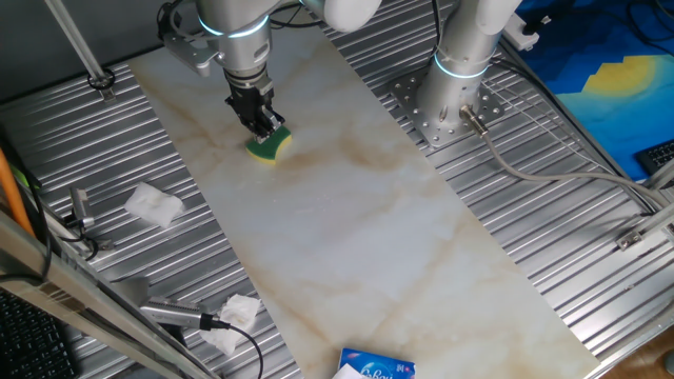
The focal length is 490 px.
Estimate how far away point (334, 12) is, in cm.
62.1
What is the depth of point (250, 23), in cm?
67.4
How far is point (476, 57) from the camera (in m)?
1.026
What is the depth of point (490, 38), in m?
0.984
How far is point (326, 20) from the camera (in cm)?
64.3
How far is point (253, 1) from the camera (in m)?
0.648
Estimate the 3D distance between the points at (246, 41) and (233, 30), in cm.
3.1
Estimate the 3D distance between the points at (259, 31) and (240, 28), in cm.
3.8
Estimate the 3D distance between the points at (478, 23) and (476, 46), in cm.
6.5
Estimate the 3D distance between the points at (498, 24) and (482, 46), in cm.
5.7
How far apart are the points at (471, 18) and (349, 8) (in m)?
0.416
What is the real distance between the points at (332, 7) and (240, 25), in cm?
13.7
